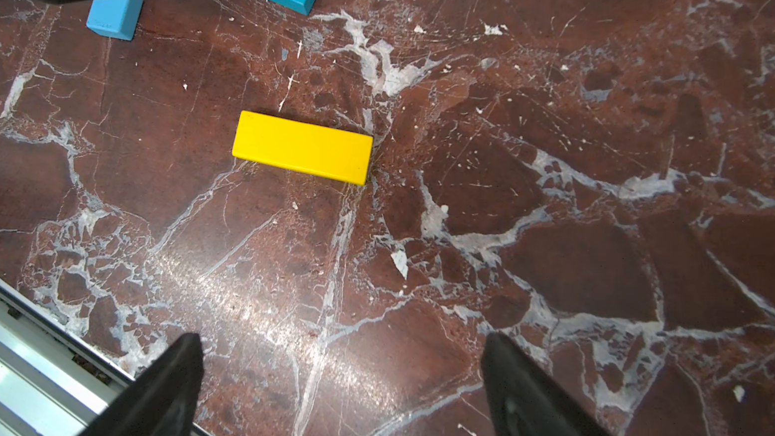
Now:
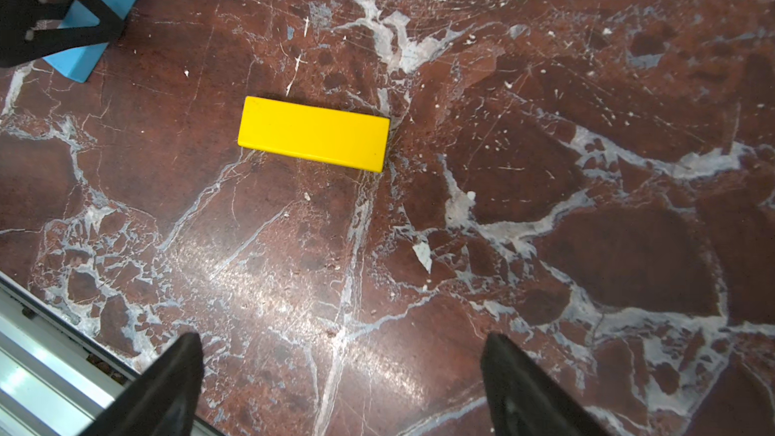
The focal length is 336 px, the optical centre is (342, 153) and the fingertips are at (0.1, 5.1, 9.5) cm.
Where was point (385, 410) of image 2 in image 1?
[362, 408]
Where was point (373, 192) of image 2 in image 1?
[356, 203]
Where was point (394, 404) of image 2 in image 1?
[370, 402]
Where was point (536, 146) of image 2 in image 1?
[502, 166]
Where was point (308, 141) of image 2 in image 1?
[298, 154]
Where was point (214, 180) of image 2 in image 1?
[208, 188]
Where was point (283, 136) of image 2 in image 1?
[275, 149]
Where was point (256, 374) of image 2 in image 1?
[240, 373]
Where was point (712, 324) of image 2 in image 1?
[651, 329]
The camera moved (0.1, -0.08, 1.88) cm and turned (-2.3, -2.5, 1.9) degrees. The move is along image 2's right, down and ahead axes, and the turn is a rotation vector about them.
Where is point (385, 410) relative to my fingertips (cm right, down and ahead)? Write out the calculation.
In image 1: (362, 408)
Lens distortion: small
With the camera's turn undone = (362, 408) rotated by (2.3, 2.5, -1.9) degrees = (384, 387)
Shift in y = 387 - 410 = -23 px
Pixels from centre = 387 - 153 = 234 px
Depth = (focal length * move down - pixels from centre * move ahead) / shift = (336 * (-0.08) - 234 * 1.88) / (-23) = (-26.88 - 439.92) / (-23) = -466.8 / (-23) = 20.3 cm
Right of the camera: about 2.6 cm
Down from the camera: about 14.5 cm
Offset = (right, down, depth) - fingertips = (2.6, 14.5, 20.3) - (0.1, 5.1, 9.5) = (2.5, 9.4, 10.8) cm
Between the fingers? no
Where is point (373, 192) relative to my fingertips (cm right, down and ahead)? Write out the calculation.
In image 1: (356, 203)
Lens distortion: small
With the camera's turn undone = (356, 203) rotated by (2.3, 2.5, -1.9) degrees = (372, 189)
Shift in y = 189 - 192 = -3 px, too small to triangulate
Depth by eye: about 20.9 cm
Right of the camera = (x - centre x) * depth / focal length = (373 - 342) * 20.9 / 336 = 1.9 cm
Down from the camera = (y - centre y) * depth / focal length = (192 - 153) * 20.9 / 336 = 2.4 cm
Offset = (right, down, depth) - fingertips = (1.9, 2.4, 20.9) - (0.1, 5.1, 9.5) = (1.8, -2.7, 11.4) cm
Between the fingers? no
